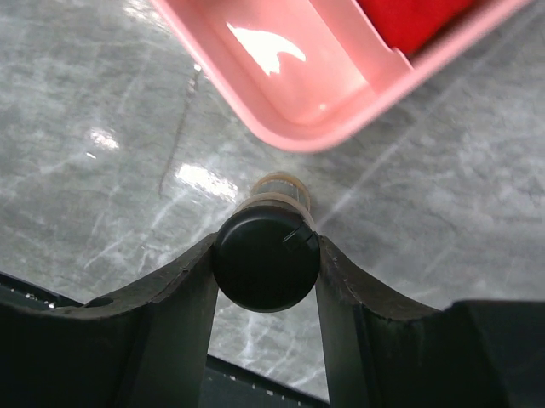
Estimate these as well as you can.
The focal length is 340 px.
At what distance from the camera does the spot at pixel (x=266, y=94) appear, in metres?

About 0.208 m from the camera.

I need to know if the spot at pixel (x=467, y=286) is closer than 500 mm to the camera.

Yep.

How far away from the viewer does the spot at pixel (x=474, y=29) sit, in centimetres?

About 11.9 cm from the camera.

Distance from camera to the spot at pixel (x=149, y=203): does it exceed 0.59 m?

Nope.

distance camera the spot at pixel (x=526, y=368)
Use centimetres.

It's about 2.9 cm away.

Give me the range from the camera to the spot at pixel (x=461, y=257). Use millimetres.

Somewhere near 223 mm.

